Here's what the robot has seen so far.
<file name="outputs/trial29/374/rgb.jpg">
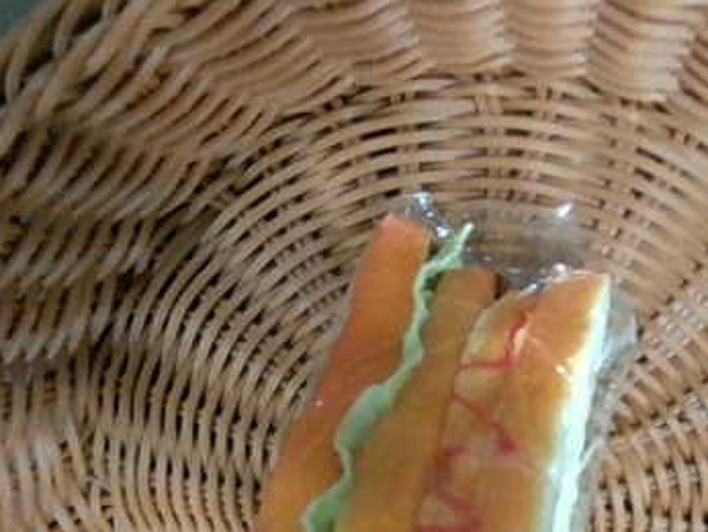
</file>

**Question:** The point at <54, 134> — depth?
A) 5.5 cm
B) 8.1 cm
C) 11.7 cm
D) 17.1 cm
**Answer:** D) 17.1 cm

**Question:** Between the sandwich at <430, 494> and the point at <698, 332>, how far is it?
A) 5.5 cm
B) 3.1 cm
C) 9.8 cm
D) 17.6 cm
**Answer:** C) 9.8 cm

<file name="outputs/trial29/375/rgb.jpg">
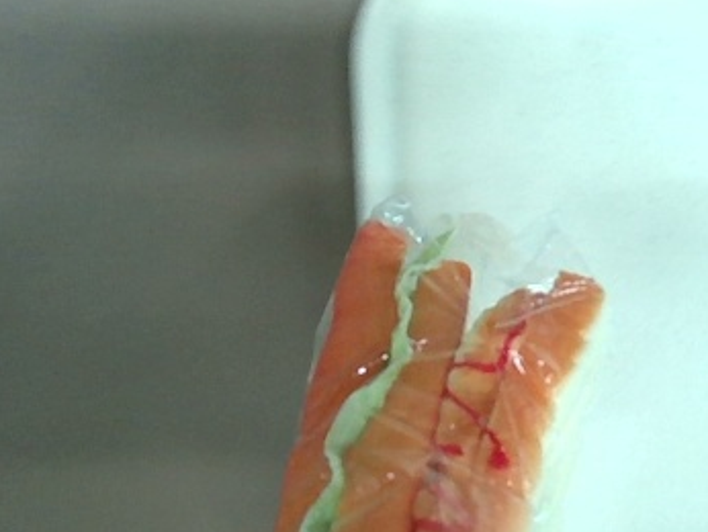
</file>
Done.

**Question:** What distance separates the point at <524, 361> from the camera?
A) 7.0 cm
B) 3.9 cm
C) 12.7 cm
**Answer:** C) 12.7 cm

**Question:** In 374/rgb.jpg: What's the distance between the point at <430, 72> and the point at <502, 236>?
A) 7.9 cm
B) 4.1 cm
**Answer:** B) 4.1 cm

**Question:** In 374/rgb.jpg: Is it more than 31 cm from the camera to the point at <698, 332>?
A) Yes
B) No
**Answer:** B) No

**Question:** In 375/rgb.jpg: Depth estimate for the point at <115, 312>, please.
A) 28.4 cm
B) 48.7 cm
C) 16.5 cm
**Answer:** A) 28.4 cm

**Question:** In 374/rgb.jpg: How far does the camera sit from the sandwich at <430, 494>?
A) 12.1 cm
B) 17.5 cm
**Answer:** A) 12.1 cm

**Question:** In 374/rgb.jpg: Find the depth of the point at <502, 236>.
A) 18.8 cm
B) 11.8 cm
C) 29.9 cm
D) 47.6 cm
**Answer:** A) 18.8 cm

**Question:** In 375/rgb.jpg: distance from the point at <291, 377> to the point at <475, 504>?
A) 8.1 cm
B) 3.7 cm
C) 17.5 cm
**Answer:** C) 17.5 cm

